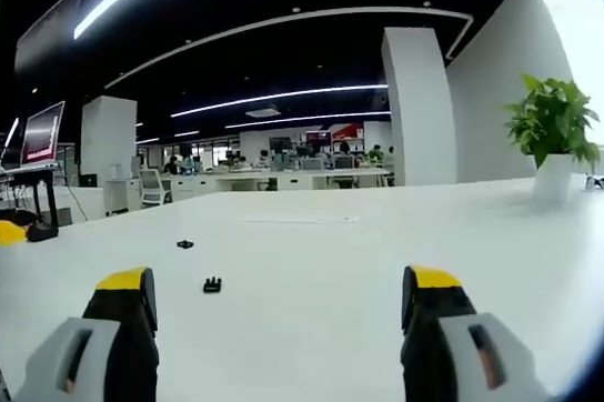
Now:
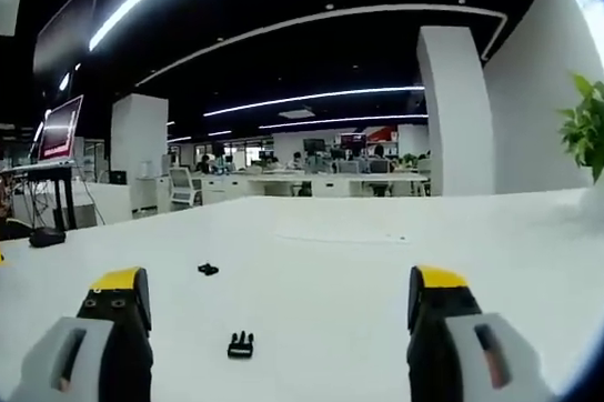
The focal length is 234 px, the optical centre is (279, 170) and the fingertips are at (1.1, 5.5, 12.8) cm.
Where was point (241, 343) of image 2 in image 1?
[213, 285]
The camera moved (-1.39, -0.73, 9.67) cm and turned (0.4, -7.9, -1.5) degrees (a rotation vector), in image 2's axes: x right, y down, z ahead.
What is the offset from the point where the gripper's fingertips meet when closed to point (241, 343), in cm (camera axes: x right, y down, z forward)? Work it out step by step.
Same point in image 1: (213, 285)
Lens distortion: too large to triangulate
Estimated depth ≈ 15.6 cm
Right of the camera ≈ -3.3 cm
Down from the camera ≈ 14.7 cm
From the fingertips = (right, down, depth) - fingertips = (-3.3, 14.7, 15.6) - (1.1, 5.5, 12.8) = (-4.4, 9.2, 2.8) cm
If I closed now, would that point be between the fingertips? no
